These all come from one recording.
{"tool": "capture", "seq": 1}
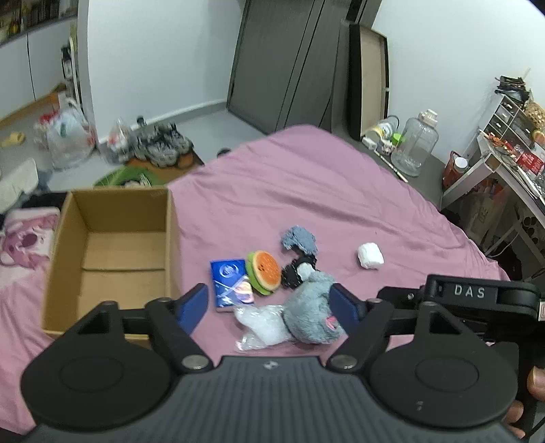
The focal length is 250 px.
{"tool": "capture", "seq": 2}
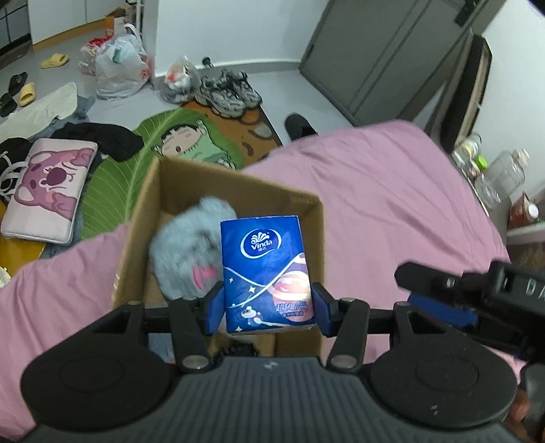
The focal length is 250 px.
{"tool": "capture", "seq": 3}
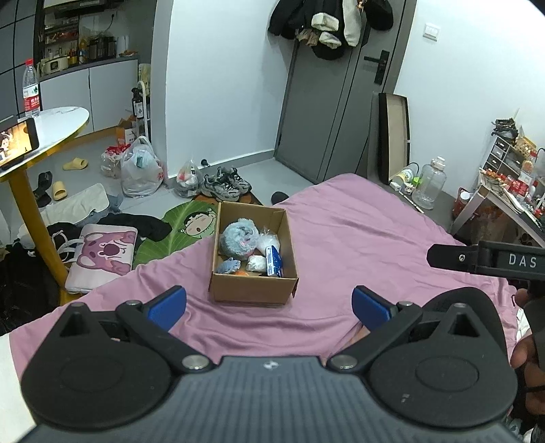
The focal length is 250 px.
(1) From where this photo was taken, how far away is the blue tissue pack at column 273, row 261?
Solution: 490 millimetres
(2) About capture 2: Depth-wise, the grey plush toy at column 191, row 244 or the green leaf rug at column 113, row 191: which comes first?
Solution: The grey plush toy
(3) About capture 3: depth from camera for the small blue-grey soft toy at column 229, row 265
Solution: 473 millimetres
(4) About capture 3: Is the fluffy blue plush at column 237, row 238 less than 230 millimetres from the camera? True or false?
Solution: False
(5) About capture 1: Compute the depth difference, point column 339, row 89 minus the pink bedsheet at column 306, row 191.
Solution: 185 millimetres
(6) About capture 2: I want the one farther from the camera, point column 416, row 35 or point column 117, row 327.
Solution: Point column 416, row 35
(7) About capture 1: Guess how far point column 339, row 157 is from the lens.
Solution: 590 millimetres
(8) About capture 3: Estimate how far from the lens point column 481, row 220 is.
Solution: 858 millimetres
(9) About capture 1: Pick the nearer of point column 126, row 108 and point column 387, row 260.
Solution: Point column 387, row 260
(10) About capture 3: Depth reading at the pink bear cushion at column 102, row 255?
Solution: 863 millimetres
